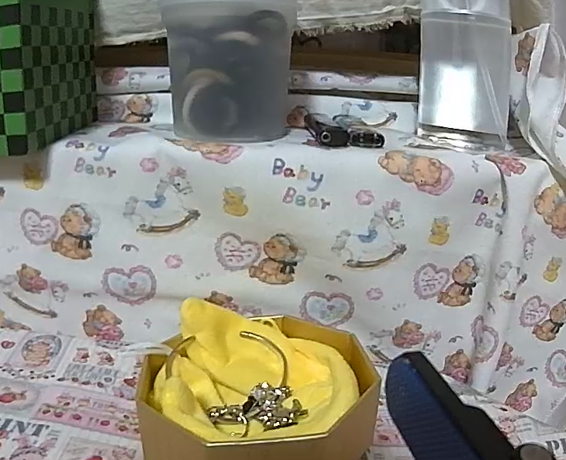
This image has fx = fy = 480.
**Question:** Measured from the camera, is point <254, 440> farther than point <443, 114>?
**Answer:** No

**Question:** Along the viewing direction, how far away is point <487, 329>? [centimetres]
**Answer:** 30.1 centimetres

**Question:** camera distance: point <467, 300> less than point <198, 30>?
**Answer:** No

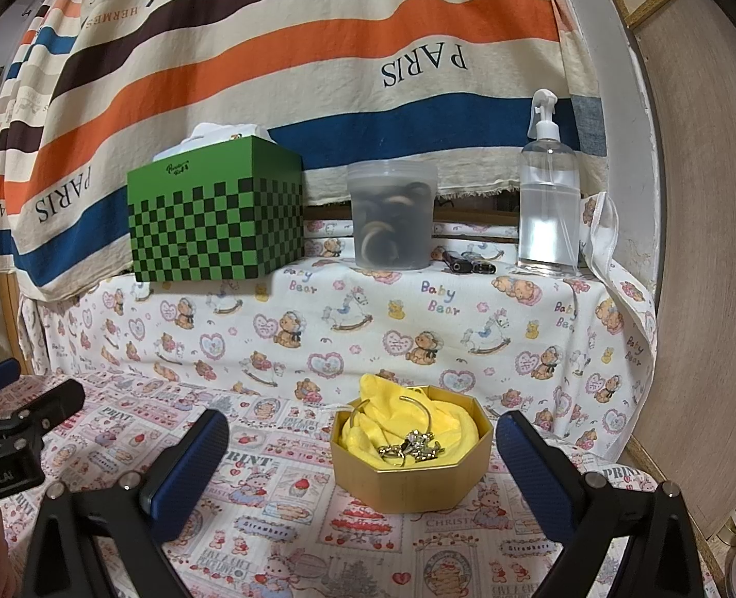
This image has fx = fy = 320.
**Question:** Measured from the camera, is point <610, 377> farther than point <230, 493>?
**Answer:** Yes

**Question:** Along the viewing direction, how far away is point <551, 312>? [centimetres]
**Answer:** 26.3 centimetres

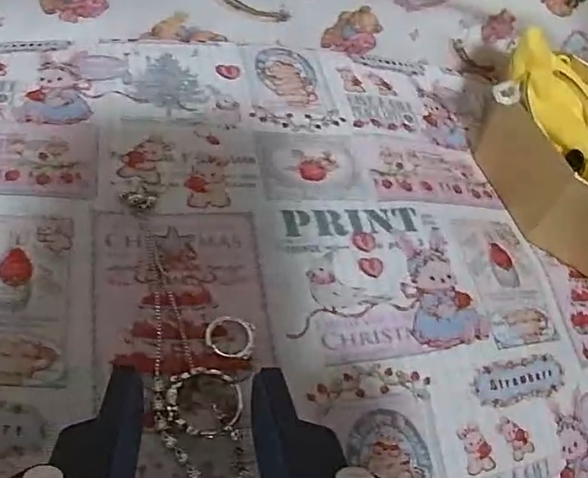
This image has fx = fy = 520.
**Question:** Measured from the camera, is point <338, 32> farther than point <390, 294>?
**Answer:** Yes

**Question:** Along the viewing direction, how far away is point <194, 74>? [centimetres]
**Answer:** 20.8 centimetres

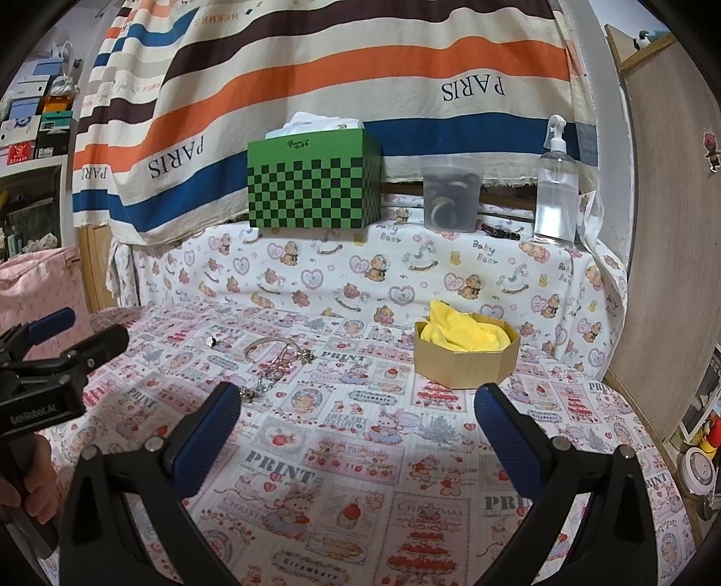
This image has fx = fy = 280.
**Question:** Measured from the camera, is point <412, 360> farther than point <405, 404>?
**Answer:** Yes

**Question:** Along the viewing direction, how far away is point <584, 341>? [centimetres]
**Answer:** 32.5 centimetres

